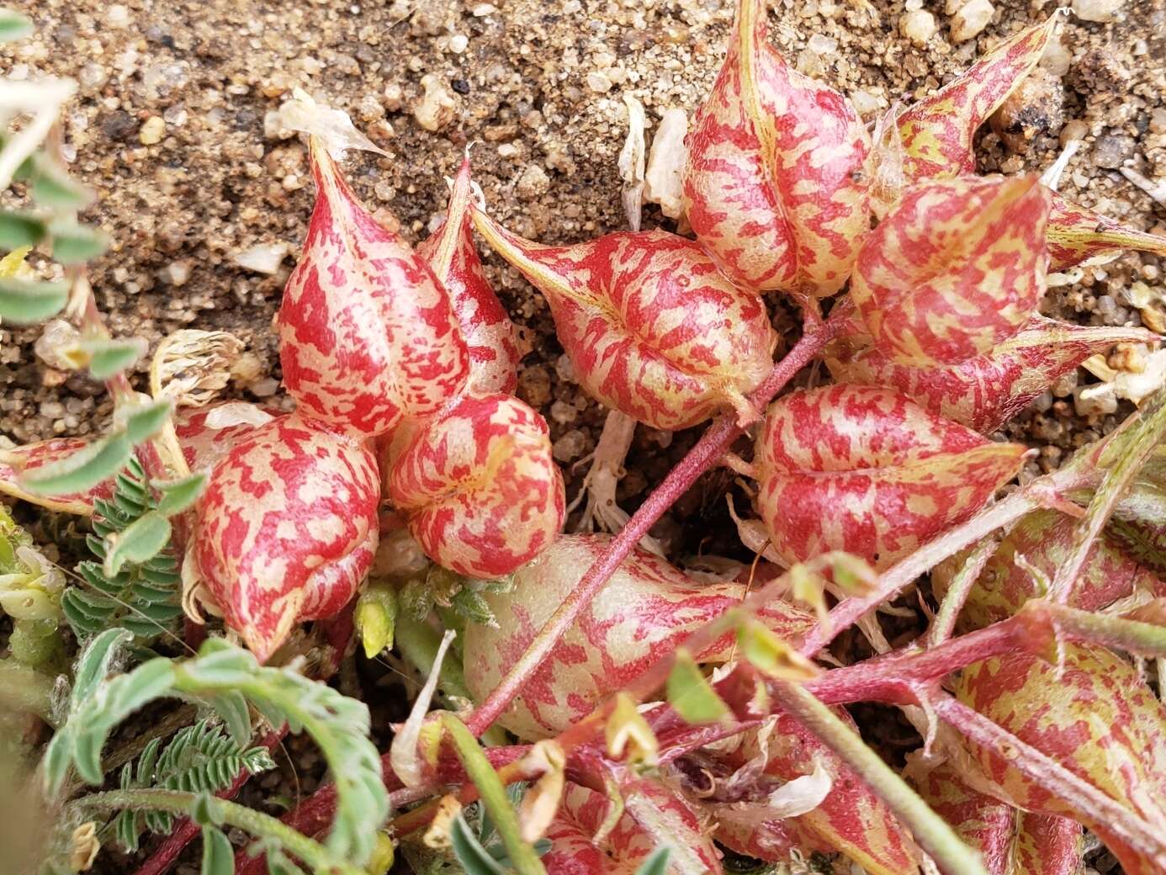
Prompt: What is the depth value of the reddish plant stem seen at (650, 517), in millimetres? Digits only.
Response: 135

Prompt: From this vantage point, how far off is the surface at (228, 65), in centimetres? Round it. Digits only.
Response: 15

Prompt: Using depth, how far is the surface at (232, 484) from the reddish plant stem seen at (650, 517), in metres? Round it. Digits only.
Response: 0.03

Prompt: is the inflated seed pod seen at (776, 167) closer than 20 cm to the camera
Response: Yes.

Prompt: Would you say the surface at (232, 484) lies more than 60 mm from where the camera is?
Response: Yes.

